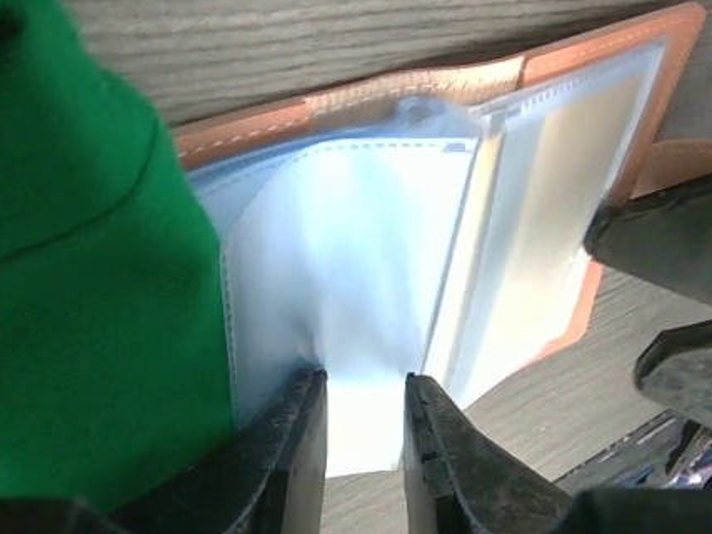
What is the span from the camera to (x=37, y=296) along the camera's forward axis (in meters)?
0.09

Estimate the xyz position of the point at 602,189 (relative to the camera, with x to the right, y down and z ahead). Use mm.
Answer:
(61, -19, 176)

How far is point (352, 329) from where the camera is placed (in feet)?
0.47

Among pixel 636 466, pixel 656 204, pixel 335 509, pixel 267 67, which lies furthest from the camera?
pixel 636 466

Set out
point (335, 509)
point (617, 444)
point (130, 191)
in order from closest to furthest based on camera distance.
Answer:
1. point (130, 191)
2. point (335, 509)
3. point (617, 444)

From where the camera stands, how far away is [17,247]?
0.263ft

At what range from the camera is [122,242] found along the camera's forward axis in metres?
0.09

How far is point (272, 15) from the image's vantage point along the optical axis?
102mm

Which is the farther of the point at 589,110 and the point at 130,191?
the point at 589,110

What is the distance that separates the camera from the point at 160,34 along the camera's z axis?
9.4 centimetres

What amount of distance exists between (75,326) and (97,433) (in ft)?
0.07

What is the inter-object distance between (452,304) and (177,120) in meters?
0.08

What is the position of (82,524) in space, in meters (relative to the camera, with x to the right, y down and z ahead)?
(-0.013, 0.013, 0.035)

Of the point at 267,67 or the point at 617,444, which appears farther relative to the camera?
the point at 617,444

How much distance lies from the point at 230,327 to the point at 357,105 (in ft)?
0.14

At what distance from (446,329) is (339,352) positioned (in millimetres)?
30

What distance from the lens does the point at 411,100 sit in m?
0.12

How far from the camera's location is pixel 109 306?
9.4cm

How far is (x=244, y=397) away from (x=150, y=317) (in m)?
0.04

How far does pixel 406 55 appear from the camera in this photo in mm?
121

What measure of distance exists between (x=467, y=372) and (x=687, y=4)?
9.8 centimetres

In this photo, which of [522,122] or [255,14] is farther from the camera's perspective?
[522,122]

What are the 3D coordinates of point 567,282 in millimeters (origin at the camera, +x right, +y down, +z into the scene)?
(58, 4, 195)
